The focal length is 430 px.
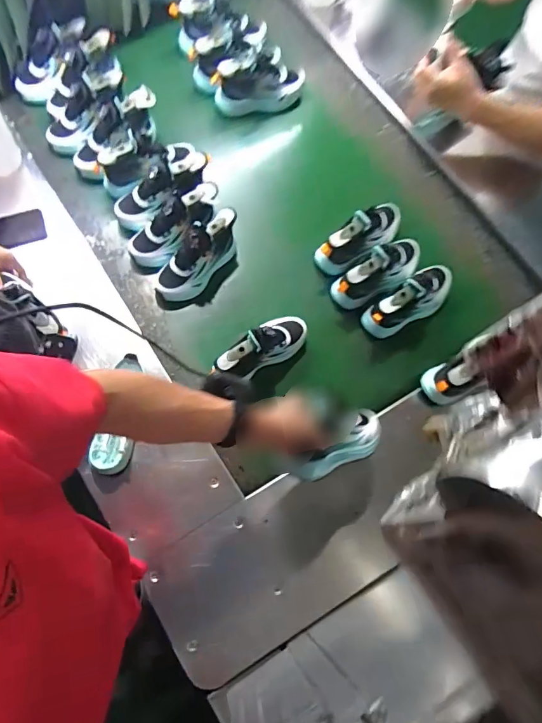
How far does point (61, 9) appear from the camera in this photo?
3.397ft

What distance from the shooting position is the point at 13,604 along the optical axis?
8.26 inches

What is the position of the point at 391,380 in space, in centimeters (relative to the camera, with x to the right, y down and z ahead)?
(23.9, 5.4, 93.7)

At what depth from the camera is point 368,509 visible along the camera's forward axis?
809 mm

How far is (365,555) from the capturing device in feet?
2.50

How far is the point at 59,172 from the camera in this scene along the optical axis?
102.9 cm

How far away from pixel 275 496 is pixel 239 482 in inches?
2.86

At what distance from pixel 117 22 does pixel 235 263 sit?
66.9 centimetres

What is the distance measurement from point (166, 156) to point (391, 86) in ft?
2.07

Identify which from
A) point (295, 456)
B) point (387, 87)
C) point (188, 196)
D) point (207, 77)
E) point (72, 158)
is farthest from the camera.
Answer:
point (387, 87)

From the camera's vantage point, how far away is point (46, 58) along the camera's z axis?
3.360ft

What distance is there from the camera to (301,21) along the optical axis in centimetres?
117.9

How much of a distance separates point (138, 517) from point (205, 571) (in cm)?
15.7

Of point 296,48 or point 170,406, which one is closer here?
point 170,406

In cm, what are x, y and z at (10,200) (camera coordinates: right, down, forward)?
(-60.9, -36.3, 97.7)

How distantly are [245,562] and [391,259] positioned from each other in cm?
64.6

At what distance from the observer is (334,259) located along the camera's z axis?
0.96 metres

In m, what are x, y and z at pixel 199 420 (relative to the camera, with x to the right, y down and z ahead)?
(-0.086, 0.074, 0.486)

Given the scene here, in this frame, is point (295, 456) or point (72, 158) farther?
point (72, 158)

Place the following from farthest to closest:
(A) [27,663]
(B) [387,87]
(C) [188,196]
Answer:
1. (B) [387,87]
2. (C) [188,196]
3. (A) [27,663]

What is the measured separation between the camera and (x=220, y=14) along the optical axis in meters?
1.10

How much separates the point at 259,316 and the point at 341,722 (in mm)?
720

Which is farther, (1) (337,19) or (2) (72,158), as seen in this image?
(1) (337,19)
